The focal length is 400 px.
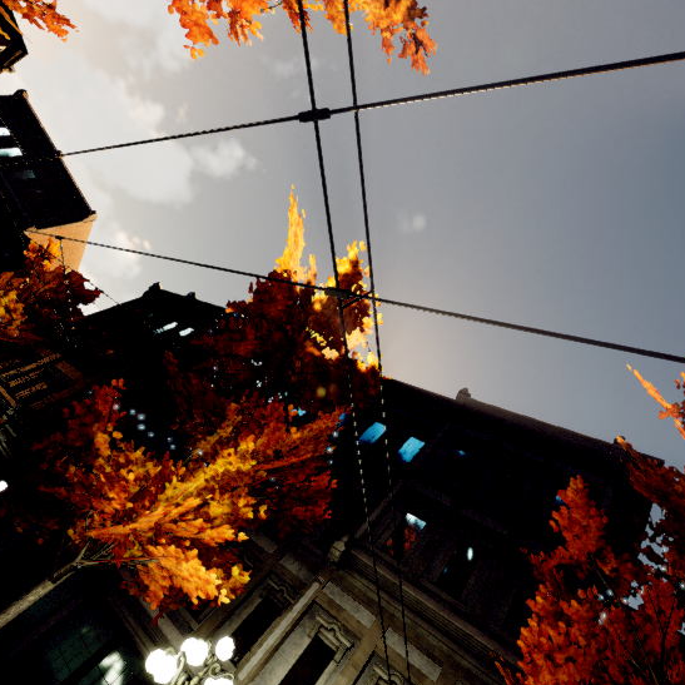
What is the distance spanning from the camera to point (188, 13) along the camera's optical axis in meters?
6.59

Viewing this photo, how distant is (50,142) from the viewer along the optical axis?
99.8 feet

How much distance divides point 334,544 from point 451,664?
11.5ft

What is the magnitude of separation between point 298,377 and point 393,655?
6037mm

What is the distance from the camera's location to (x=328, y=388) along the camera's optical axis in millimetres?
9345

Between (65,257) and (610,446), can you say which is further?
(65,257)

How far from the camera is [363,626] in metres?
9.08

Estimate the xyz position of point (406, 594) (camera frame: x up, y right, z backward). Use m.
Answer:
(-5.64, 1.47, -9.34)

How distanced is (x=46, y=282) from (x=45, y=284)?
0.57m

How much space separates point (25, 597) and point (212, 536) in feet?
10.4

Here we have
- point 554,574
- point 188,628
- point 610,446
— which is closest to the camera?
point 554,574

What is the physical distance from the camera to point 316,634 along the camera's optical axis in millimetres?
9272

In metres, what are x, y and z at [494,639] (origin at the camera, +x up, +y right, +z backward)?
(-6.18, 3.20, -8.63)

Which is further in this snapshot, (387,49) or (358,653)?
(387,49)

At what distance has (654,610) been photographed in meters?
4.85

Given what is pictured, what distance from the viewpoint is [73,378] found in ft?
68.7

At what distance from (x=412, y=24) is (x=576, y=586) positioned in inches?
618

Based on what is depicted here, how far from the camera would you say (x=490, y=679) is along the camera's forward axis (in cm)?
789

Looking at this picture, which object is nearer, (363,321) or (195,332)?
(363,321)

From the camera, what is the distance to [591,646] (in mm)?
4187

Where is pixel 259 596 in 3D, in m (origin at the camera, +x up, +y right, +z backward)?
(-6.27, -2.02, -10.49)

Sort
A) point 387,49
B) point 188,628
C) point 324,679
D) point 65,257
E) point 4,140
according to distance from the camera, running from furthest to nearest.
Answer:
point 65,257, point 4,140, point 387,49, point 188,628, point 324,679

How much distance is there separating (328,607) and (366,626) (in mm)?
971
